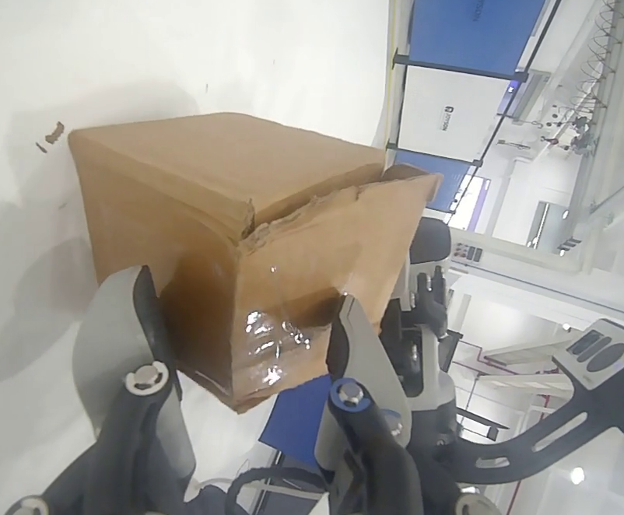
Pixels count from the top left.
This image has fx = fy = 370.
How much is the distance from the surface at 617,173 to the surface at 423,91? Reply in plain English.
It's about 4.44 m.
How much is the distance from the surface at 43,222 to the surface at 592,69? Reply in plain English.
It's about 8.26 m.
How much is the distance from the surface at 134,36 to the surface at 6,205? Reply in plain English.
It's about 0.08 m.
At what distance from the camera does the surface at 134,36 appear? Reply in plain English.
0.14 m or so.
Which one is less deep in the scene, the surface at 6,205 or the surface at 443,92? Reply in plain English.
The surface at 6,205 is closest.
